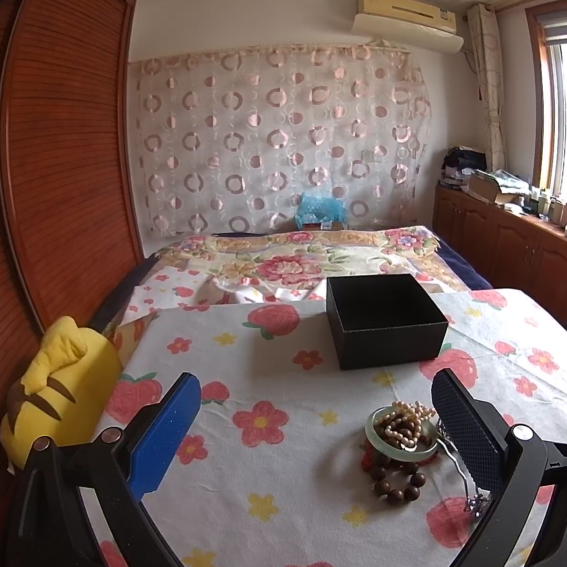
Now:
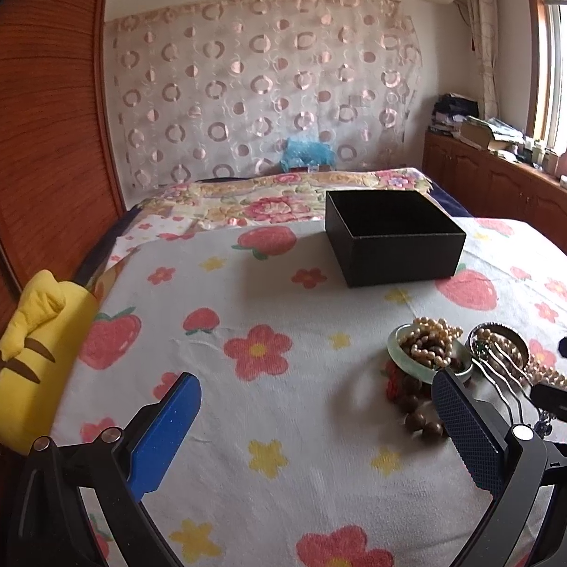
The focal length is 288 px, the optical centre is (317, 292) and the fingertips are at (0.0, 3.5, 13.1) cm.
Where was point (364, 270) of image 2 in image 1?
[354, 356]
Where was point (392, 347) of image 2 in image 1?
[368, 429]
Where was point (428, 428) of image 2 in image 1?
[392, 494]
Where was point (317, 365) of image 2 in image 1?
[308, 438]
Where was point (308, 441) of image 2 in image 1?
[296, 496]
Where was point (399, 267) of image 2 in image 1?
[385, 353]
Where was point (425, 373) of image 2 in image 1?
[392, 452]
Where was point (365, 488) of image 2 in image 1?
[337, 534]
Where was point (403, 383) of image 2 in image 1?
[375, 457]
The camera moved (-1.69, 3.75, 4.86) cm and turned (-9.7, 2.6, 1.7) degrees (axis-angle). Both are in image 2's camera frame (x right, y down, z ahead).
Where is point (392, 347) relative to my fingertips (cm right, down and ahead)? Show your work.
In image 1: (368, 429)
Lens distortion: too large to triangulate
Estimated depth ≈ 19.8 cm
Right of the camera ≈ 5.4 cm
Down from the camera ≈ 4.0 cm
Offset = (right, down, depth) - fingertips = (5.4, 4.0, 19.8) - (0.0, 3.5, 13.1) = (5.4, 0.5, 6.7) cm
Between the fingers? no
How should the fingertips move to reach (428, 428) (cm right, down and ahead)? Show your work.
In image 1: (392, 494)
Lens distortion: large, but it has little effect on this depth
With the camera's turn undone = (392, 494) rotated by (9.7, -2.6, -1.7) degrees = (377, 425)
Parallax in x = 377 - 428 = -51 px
Pixels from centre = 377 - 317 = 60 px
Depth = (focal length · move right - pixels from centre · move ahead) / parallax = (288 · (-1.69) - 60 · 4.86) / (-51) = (-486.72 - 291.6) / (-51) = -778.32 / (-51) = 15.3 cm
Right of the camera ≈ 6.8 cm
Down from the camera ≈ 8.4 cm
Offset = (right, down, depth) - fingertips = (6.8, 8.4, 15.3) - (0.0, 3.5, 13.1) = (6.8, 4.9, 2.2) cm
Between the fingers? no
